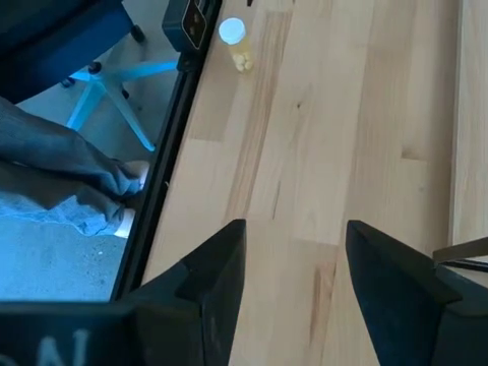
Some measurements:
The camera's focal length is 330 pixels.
What side-to-side motion aligns the claw with the cap at (232, 26) in mm? Digits only. Count right as positive. -> -47
What distance along the pointing axis separates the jaws from the cap at (232, 26) in mm? Digits only. -> 271
In this wrist-cam shot, should you move up or down to point straight at the cap at (232, 26)? -> up
